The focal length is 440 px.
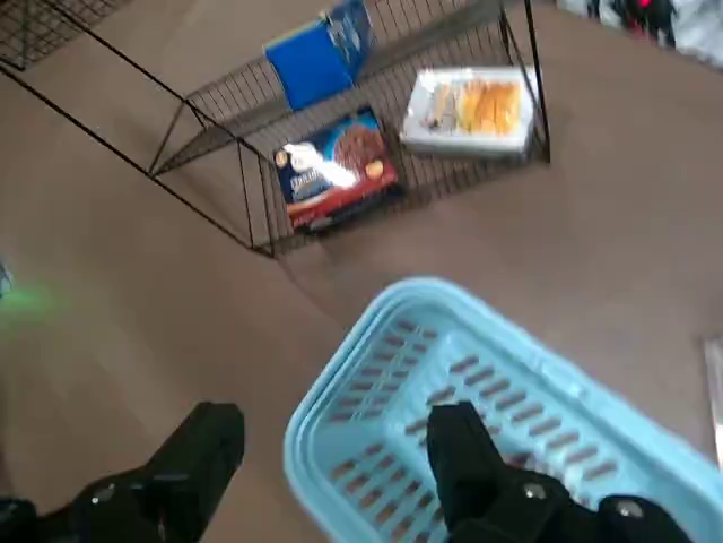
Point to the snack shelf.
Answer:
(216,136)

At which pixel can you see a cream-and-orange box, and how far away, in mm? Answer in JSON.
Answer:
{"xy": [471, 108], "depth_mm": 529}

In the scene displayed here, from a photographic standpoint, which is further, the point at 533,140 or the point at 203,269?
the point at 203,269

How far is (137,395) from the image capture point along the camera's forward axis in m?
0.719

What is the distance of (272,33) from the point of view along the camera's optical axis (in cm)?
75.2

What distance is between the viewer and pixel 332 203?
0.567 meters

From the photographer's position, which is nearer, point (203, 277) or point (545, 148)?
point (545, 148)

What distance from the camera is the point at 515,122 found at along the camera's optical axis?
19.70 inches

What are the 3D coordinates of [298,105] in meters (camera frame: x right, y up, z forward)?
(-0.057, 0.146, 0.373)

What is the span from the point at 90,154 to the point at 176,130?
227 millimetres

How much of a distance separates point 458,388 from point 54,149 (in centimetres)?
97.5

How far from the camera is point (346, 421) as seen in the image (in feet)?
1.500

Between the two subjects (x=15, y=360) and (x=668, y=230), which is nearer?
(x=668, y=230)

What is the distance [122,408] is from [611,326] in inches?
29.14

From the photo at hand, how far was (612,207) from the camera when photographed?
1.625ft

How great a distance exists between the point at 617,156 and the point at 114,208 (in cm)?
83.3

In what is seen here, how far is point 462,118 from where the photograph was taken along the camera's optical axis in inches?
20.95

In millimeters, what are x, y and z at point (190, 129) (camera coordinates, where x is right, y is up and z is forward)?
(-317, 266, 789)

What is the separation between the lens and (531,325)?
507 mm
